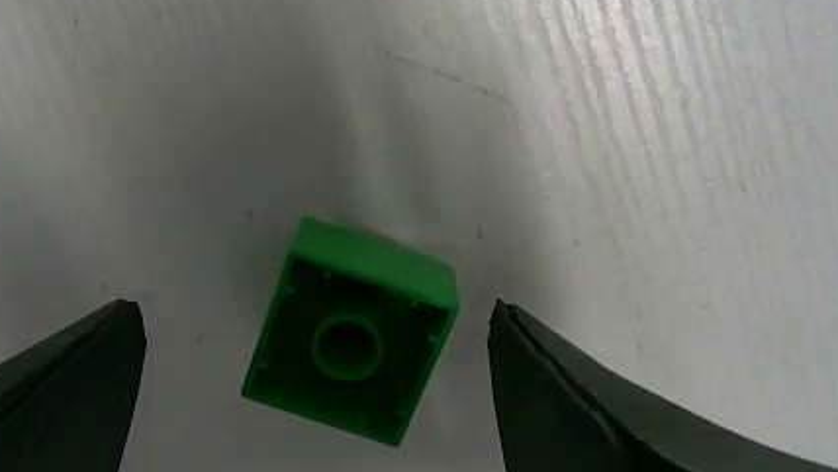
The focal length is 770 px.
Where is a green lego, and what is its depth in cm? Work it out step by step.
Position in the image: (361, 312)
Endpoints: (325, 422), (387, 241)
Apparent span = sqrt((387 - 325)^2 + (422 - 241)^2) = 191 px
Real span ≈ 3.7 cm
Depth = focal length * real span / apparent span = 770 * 3.7 / 191 = 14.9 cm
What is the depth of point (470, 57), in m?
0.143
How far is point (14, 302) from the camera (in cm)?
16.7
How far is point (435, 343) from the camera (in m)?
0.136
